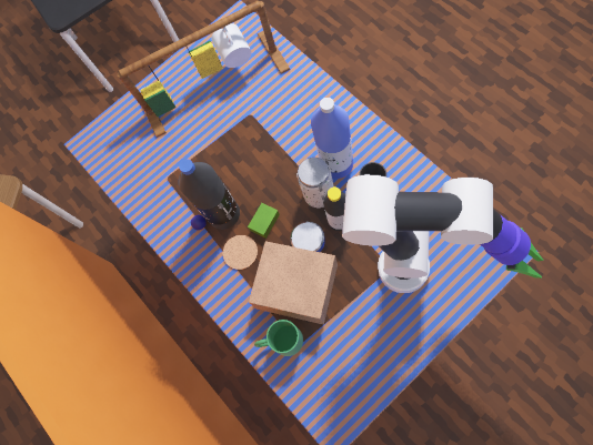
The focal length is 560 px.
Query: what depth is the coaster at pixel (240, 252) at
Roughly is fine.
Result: 5 feet
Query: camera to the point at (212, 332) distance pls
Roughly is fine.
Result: 7 feet
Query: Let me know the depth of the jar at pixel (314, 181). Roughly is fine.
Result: 4 feet
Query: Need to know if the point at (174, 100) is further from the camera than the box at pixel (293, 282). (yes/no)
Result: yes
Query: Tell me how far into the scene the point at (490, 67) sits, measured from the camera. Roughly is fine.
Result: 8 feet
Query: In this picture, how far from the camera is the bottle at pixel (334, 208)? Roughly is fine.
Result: 4 feet
